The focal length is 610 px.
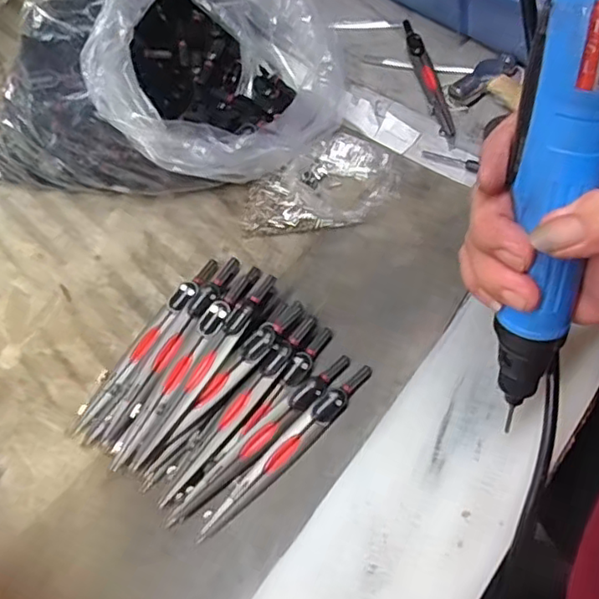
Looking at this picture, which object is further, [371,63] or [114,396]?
[371,63]

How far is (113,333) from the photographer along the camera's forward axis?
1.445ft

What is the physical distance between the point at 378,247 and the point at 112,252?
0.194 metres

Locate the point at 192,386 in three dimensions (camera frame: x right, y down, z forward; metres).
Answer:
(-0.059, 0.049, 0.380)

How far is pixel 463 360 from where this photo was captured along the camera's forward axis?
0.367 metres

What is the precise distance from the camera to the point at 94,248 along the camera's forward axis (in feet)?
1.550

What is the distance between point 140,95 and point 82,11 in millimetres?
98

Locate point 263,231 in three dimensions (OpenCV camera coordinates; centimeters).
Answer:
(-2.4, -5.0, 44.2)

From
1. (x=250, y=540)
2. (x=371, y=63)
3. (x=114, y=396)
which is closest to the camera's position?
(x=250, y=540)

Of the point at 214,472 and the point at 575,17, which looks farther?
the point at 214,472

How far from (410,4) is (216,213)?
10.21 inches

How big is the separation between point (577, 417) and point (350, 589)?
0.158m

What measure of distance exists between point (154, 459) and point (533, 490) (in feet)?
0.706

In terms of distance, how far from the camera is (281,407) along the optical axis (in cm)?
37.9

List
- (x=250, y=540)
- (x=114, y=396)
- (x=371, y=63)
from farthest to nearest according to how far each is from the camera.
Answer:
(x=371, y=63) > (x=114, y=396) > (x=250, y=540)

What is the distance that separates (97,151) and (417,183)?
8.88 inches

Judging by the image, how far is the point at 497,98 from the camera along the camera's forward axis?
45.4 cm

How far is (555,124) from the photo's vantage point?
0.208 metres

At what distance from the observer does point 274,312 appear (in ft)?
1.340

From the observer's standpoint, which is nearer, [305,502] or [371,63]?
[305,502]

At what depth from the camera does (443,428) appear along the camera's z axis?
355 mm

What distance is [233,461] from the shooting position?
376 millimetres

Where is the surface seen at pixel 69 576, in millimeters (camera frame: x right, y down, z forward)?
(-122, 150, 380)
